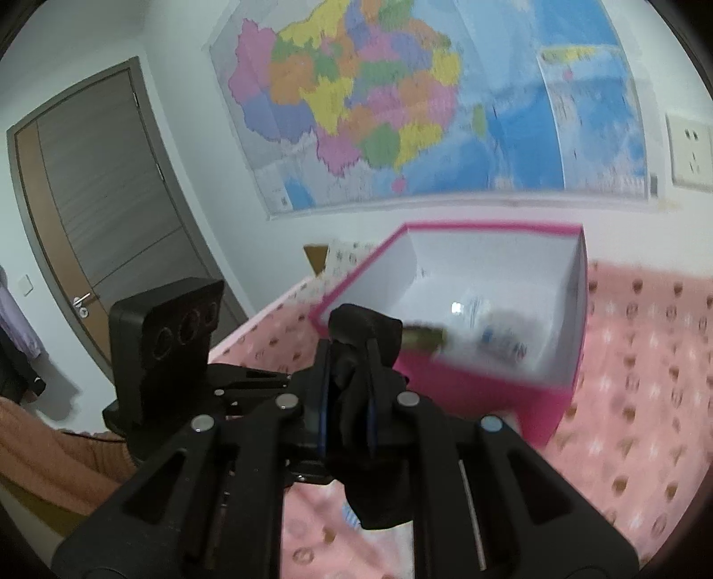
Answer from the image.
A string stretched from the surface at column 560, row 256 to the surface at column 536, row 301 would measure 2.9 inches.
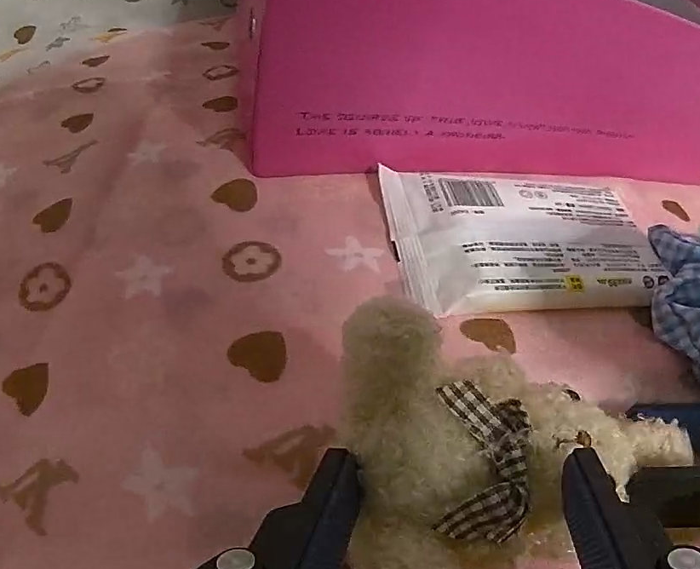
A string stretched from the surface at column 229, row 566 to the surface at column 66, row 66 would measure 12.5 inches.
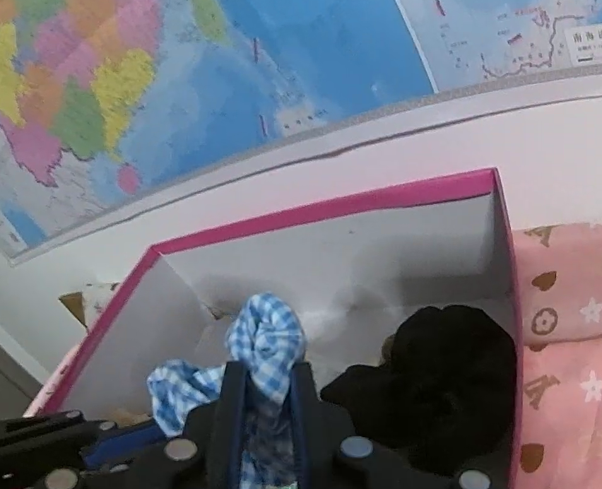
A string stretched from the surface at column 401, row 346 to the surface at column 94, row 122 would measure 12.1 inches.
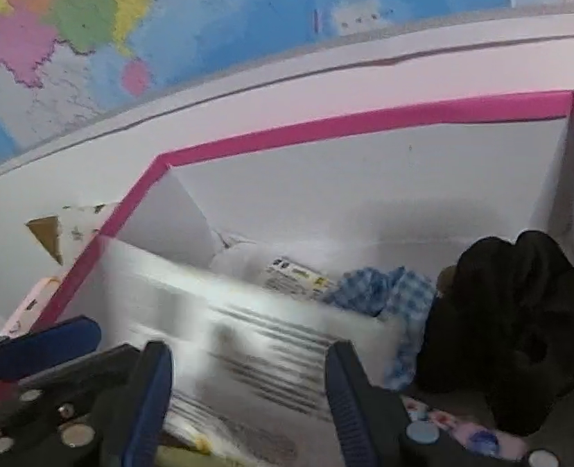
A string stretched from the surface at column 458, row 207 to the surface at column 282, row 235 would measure 5.6 inches.
